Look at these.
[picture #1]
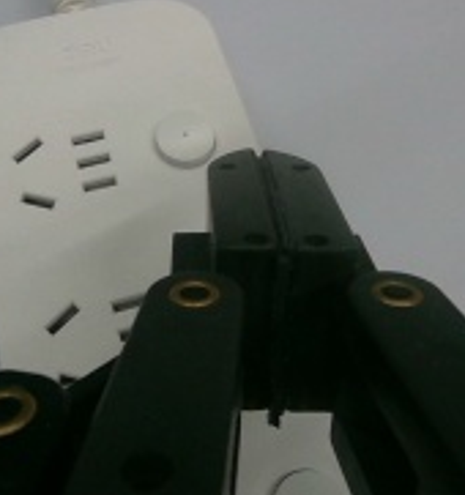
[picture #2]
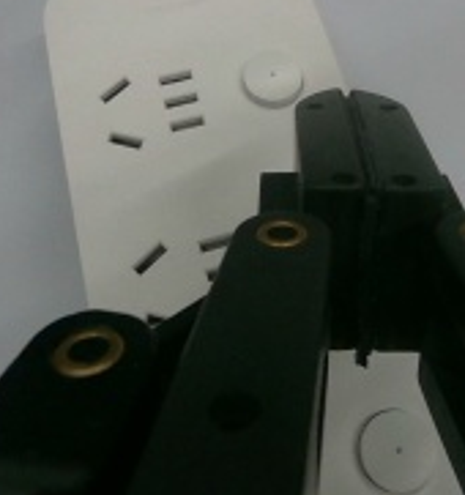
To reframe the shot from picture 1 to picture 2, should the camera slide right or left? Left.
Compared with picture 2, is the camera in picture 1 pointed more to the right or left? Right.
